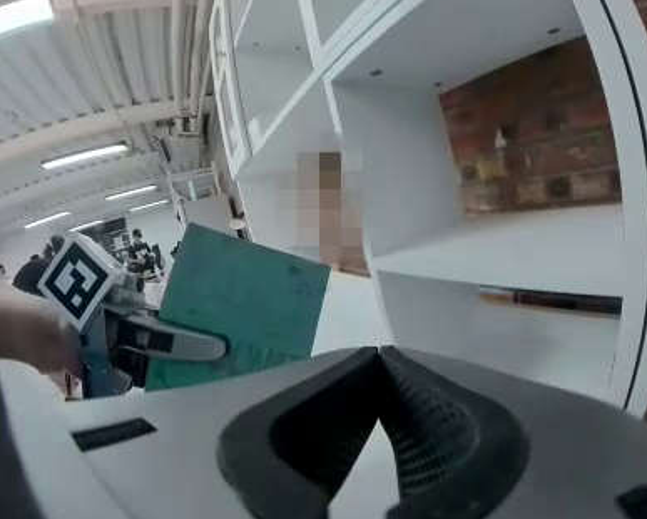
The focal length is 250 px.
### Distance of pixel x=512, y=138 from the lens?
Roughly 33.3 cm

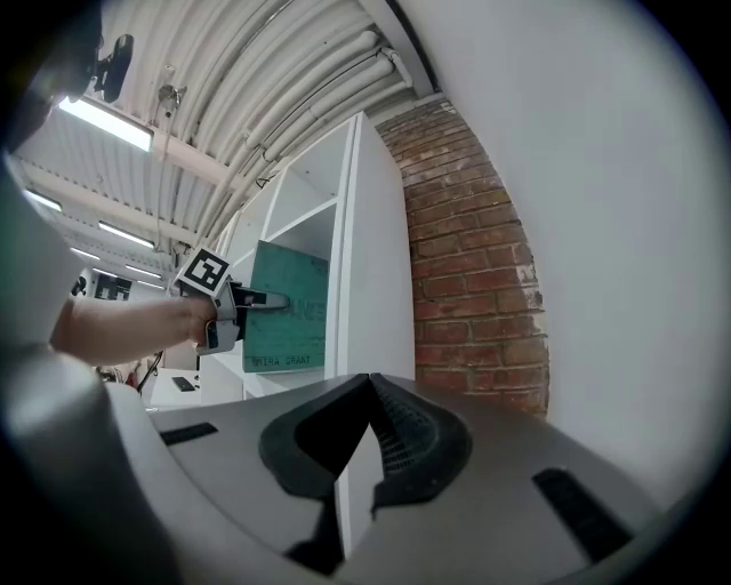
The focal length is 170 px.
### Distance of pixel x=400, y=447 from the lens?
Roughly 7.3 cm

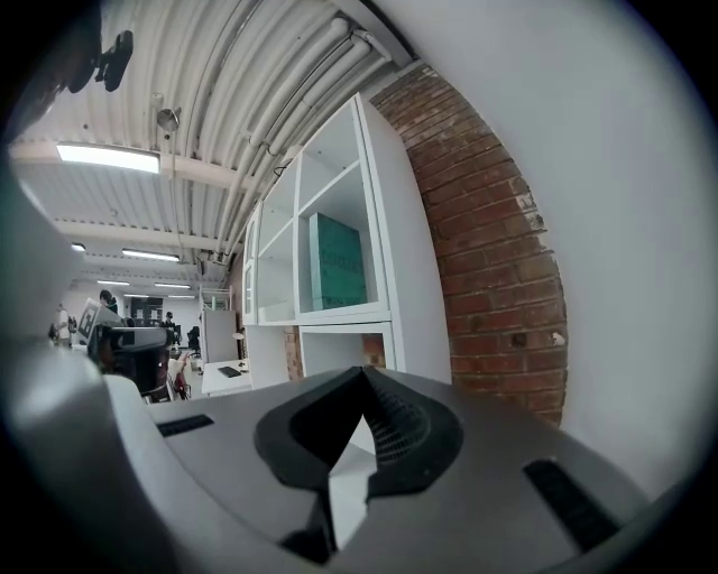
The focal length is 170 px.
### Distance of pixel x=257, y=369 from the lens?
Roughly 85.5 cm

